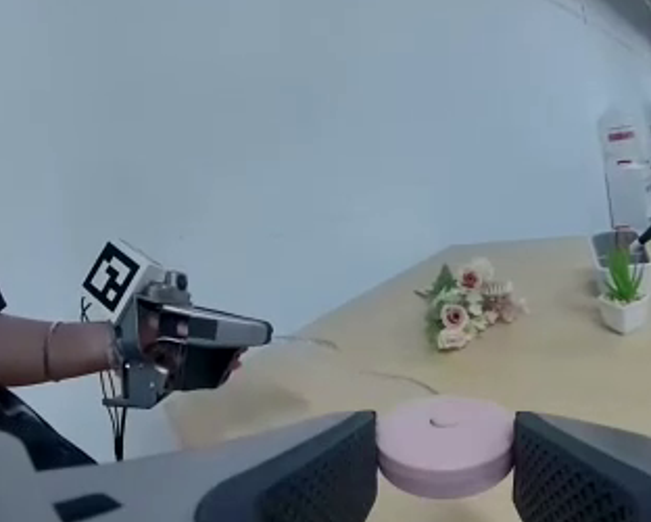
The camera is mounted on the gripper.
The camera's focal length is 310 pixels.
1. What distance is the round pink tape-measure case at [449, 445] from the camera at, in millimetres? Roughly is fine.
97 mm
2. Do you think the spot at [324, 249] or the spot at [207, 326] is closer to the camera?
the spot at [207, 326]
3. In this image, which is closer: the spot at [272, 314] or the spot at [483, 11]?
the spot at [272, 314]
4. The spot at [566, 368] and the spot at [551, 224]: which is further from the camera?
the spot at [551, 224]
5. Checking: how far is the round pink tape-measure case at [449, 445] from the spot at [566, 368], in millimetres? Roughly is fine.
302 mm
6. How far away does the spot at [291, 268] sit from the point where this was shot, in millimetres? Roughly is fine.
982 mm
7. distance the spot at [483, 11] and the spot at [291, 268]
In millimetres, please. Roughly is fine.
1601 mm
